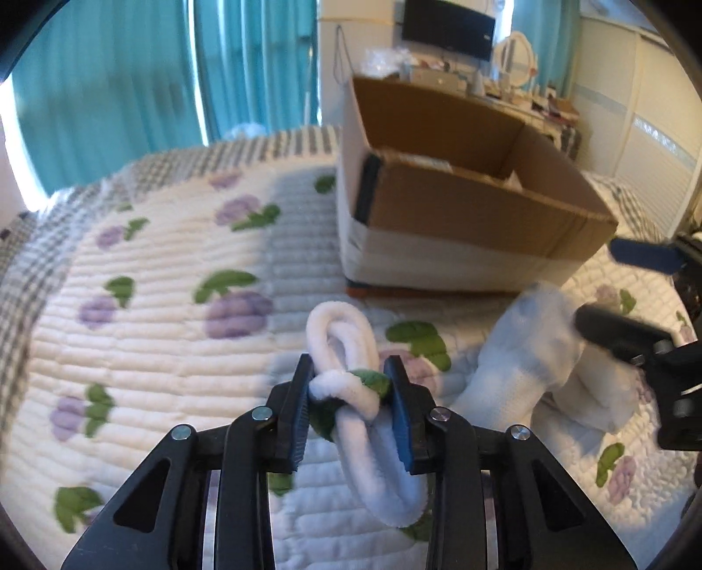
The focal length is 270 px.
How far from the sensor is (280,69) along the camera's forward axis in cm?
139.3

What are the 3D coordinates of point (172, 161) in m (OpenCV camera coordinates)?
(-0.281, -0.213, 0.323)

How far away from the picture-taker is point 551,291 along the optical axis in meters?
0.121

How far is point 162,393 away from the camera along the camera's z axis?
0.446 ft

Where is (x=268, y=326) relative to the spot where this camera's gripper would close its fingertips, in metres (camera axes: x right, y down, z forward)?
(-0.054, -0.014, 0.045)

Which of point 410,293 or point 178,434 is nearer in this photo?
point 178,434

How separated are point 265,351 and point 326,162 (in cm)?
23.1

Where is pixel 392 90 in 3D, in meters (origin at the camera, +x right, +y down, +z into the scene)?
(0.042, -0.204, 0.211)

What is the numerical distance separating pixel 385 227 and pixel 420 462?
0.351 ft

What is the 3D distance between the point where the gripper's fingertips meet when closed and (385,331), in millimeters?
58

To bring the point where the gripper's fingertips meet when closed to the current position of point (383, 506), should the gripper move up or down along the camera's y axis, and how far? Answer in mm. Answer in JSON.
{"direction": "down", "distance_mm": 39}

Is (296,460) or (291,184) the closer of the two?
(296,460)

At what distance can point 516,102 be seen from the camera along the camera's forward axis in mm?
1323

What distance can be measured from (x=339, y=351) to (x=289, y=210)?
0.169m

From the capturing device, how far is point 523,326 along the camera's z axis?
125 mm

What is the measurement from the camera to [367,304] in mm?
193

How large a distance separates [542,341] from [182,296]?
0.244 m

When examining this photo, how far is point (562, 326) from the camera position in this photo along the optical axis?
0.370 ft

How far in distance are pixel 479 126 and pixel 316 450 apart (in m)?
0.342

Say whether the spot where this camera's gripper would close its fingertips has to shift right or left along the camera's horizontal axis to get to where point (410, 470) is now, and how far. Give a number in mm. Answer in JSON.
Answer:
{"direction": "right", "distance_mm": 18}

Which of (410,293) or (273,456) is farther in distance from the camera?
(410,293)

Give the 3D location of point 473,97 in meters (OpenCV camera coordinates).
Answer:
(0.915, -1.468, 1.451)

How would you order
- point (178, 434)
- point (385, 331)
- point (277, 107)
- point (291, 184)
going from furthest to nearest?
1. point (277, 107)
2. point (291, 184)
3. point (385, 331)
4. point (178, 434)

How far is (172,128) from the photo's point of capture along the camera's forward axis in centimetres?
115.2

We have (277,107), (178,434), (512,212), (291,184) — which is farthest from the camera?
(277,107)

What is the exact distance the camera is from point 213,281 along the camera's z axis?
19.3cm

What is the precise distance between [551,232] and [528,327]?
0.216ft
